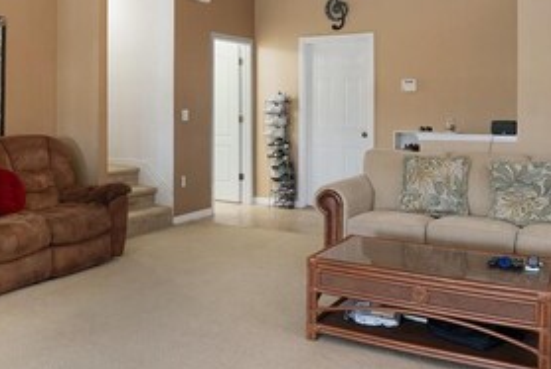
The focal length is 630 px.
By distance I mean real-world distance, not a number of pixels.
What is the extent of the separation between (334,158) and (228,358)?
4470 mm

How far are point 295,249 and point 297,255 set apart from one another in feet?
0.68

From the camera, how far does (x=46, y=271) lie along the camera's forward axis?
4.29 m

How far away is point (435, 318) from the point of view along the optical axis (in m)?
3.23

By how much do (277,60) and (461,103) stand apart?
216 cm

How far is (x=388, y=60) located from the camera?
689cm

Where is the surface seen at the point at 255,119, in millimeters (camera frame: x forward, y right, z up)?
(7639, -256, 809)

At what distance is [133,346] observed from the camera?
3.28 meters

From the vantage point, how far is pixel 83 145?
17.8ft

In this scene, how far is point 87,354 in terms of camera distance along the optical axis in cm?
315

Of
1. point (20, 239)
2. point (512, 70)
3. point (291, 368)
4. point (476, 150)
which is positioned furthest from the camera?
point (512, 70)

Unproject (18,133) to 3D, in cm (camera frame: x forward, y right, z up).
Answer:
(524, -222, 44)

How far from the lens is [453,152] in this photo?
4.98 meters

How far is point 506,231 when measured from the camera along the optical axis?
4075 mm

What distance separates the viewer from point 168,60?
618 cm

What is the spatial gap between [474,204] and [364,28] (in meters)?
3.05

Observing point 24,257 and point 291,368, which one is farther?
point 24,257

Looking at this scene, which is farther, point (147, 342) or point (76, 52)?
point (76, 52)

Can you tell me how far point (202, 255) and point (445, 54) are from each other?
11.0ft

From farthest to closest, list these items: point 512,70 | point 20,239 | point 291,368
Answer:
point 512,70 → point 20,239 → point 291,368

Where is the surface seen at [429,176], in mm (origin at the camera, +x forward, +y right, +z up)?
(4656, 1084, 77)

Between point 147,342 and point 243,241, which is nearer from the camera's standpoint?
point 147,342

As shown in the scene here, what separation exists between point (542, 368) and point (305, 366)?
1.02m
